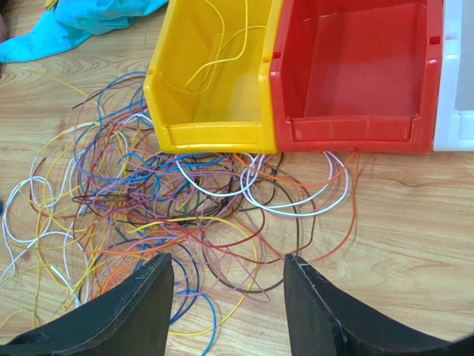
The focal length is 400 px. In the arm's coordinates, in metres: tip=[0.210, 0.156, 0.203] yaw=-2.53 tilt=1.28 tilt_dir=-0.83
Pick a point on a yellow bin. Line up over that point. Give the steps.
Yellow bin: pixel (209, 128)
Where the gripper would land: (321, 322)
Gap right in the picture ≈ -0.077 m
Gap up in the picture ≈ 0.169 m
Picture right, in the arm's axes = (cos(yaw), sin(yaw)) = (cos(-2.53), sin(-2.53)) = (-0.819, -0.574)
Picture up, in the arm's axes = (-sin(yaw), cos(yaw)) = (0.574, -0.819)
Move = gap right × picture right + gap up × picture up = -0.077 × (-0.819, -0.574) + 0.169 × (0.574, -0.819) = (0.160, -0.094) m
New position = tip + move = (0.210, 0.156) + (0.160, -0.094) = (0.370, 0.062) m
Length of the move = √(0.160² + (-0.094)²) = 0.186 m
Lined up already (within 0.02 m)? 0.186 ≥ 0.02, so no
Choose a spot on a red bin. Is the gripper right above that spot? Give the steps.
Red bin: pixel (356, 131)
Where the gripper would land: (321, 322)
Gap right in the picture ≈ 0.048 m
Gap up in the picture ≈ 0.138 m
Picture right, in the arm's axes = (cos(yaw), sin(yaw)) = (cos(-2.53), sin(-2.53)) = (-0.819, -0.574)
Picture up, in the arm's axes = (-sin(yaw), cos(yaw)) = (0.574, -0.819)
Move = gap right × picture right + gap up × picture up = 0.048 × (-0.819, -0.574) + 0.138 × (0.574, -0.819) = (0.040, -0.141) m
New position = tip + move = (0.210, 0.156) + (0.040, -0.141) = (0.250, 0.015) m
Length of the move = √(0.040² + (-0.141)²) = 0.147 m
Lined up (within 0.02 m)? 0.147 ≥ 0.02, so no
